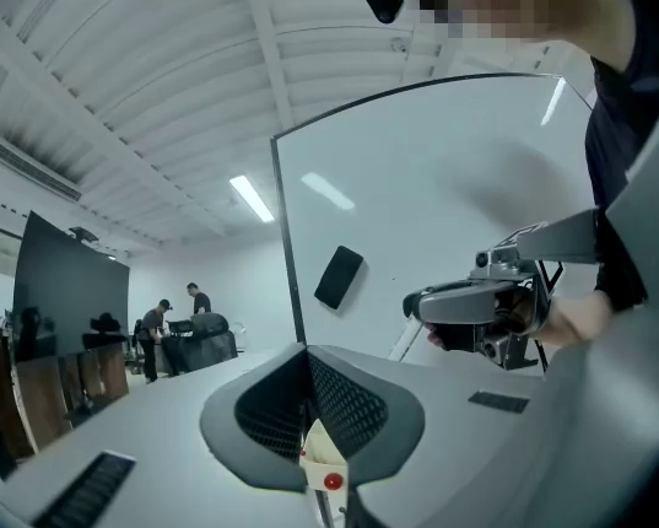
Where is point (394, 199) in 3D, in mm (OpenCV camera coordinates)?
(134, -129, 358)

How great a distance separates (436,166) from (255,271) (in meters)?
3.369

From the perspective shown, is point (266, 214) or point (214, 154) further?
point (266, 214)

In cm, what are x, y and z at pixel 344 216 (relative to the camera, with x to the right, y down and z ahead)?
(3.2, -9.9, 38.2)

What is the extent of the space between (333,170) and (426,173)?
0.678ft

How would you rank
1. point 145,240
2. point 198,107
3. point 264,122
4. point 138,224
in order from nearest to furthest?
point 198,107, point 264,122, point 138,224, point 145,240

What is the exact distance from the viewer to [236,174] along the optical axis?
1631 millimetres

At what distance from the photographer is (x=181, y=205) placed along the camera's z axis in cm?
209.9

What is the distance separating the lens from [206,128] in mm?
1310

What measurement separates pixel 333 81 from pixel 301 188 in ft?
5.342

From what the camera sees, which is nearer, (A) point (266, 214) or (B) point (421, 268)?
(B) point (421, 268)

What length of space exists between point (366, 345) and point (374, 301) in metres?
0.085

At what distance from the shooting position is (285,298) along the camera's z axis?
10.499 feet

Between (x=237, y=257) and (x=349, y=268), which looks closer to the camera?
(x=349, y=268)

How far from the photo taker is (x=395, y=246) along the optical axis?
1.139ft

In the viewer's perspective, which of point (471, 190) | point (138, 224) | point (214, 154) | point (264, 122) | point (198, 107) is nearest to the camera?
point (471, 190)

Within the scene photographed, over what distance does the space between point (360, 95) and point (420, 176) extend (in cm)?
179.0

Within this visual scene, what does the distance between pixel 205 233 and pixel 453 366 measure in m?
4.293

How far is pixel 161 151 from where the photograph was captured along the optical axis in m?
1.325

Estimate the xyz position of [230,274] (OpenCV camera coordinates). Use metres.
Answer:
(-1.900, 0.224, 3.262)

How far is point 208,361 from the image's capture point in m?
1.032

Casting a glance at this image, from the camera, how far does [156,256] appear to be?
10.619ft

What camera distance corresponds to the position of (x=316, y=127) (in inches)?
17.26
